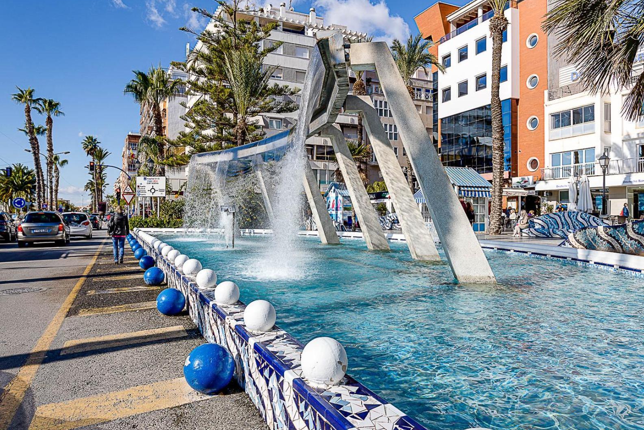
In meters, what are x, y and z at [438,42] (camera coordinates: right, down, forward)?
(12.02, -17.79, 45.24)

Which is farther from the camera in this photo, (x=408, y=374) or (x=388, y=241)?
(x=388, y=241)

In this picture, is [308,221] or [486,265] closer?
[486,265]

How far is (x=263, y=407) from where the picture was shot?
2974 mm

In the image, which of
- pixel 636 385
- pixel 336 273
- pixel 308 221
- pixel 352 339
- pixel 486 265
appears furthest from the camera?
pixel 308 221

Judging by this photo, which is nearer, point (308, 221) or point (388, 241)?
point (388, 241)

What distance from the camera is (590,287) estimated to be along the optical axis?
23.6 ft

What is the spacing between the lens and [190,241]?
749 inches

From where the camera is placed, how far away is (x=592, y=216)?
18.4 m

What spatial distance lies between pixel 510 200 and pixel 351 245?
89.4ft

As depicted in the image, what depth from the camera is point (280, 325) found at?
4.91 meters

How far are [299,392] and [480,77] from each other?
139 feet

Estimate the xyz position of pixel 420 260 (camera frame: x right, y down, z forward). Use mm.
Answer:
(2427, 1119, 10766)

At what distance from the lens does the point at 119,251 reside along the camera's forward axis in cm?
1212

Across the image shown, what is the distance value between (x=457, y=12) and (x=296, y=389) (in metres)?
47.4

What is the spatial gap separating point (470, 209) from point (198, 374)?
17.3 meters

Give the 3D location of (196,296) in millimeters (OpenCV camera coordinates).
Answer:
(-1489, 961, 5181)

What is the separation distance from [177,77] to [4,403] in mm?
66177

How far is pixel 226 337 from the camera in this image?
12.8ft

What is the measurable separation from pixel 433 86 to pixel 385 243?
47686 mm

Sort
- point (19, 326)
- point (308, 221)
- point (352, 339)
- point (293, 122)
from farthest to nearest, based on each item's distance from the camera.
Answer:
1. point (293, 122)
2. point (308, 221)
3. point (19, 326)
4. point (352, 339)

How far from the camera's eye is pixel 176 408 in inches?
124

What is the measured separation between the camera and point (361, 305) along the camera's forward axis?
234 inches
